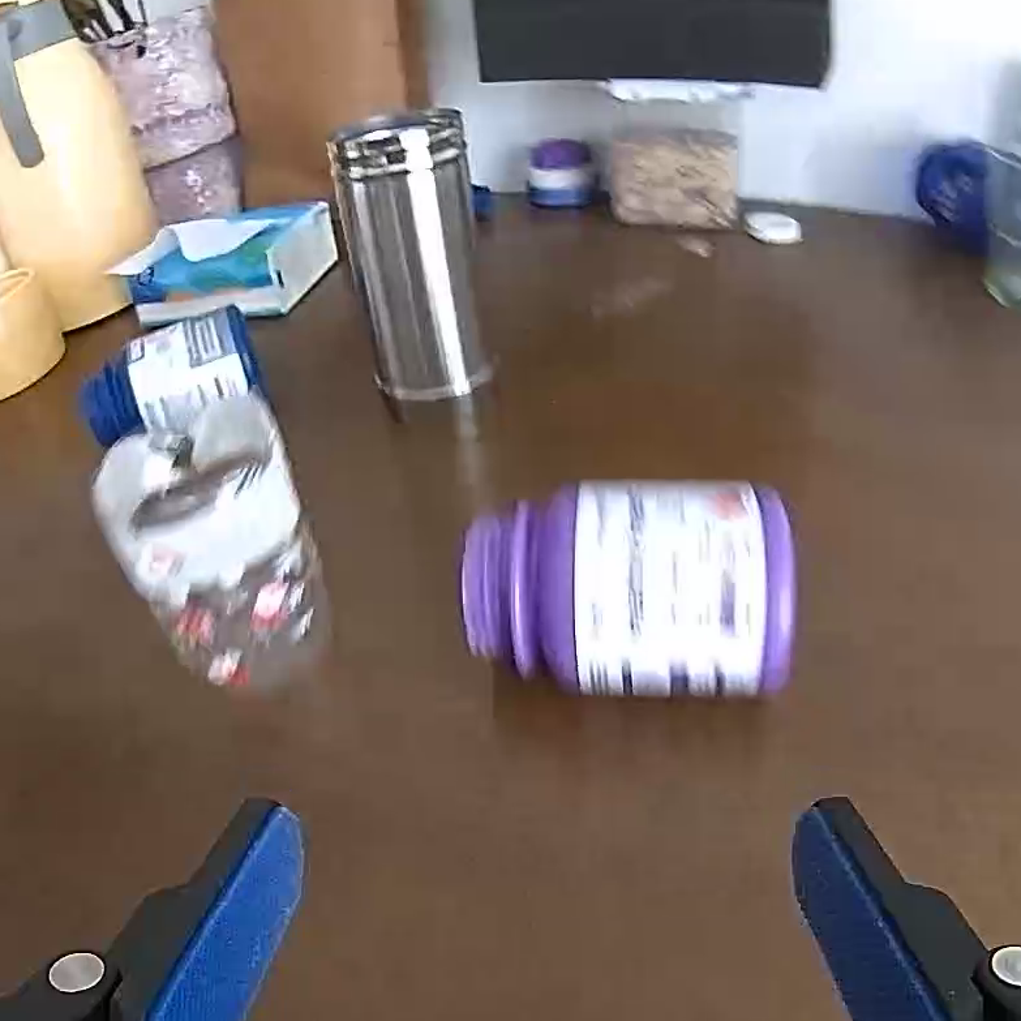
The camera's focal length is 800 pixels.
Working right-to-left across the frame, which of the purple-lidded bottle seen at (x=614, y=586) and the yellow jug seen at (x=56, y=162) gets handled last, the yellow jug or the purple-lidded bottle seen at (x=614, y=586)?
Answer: the yellow jug
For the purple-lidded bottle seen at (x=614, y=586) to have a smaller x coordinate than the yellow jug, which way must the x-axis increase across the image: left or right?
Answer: left
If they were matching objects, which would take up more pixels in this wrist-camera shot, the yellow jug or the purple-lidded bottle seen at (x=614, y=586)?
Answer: the purple-lidded bottle
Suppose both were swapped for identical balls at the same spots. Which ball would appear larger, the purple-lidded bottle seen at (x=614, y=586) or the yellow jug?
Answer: the purple-lidded bottle
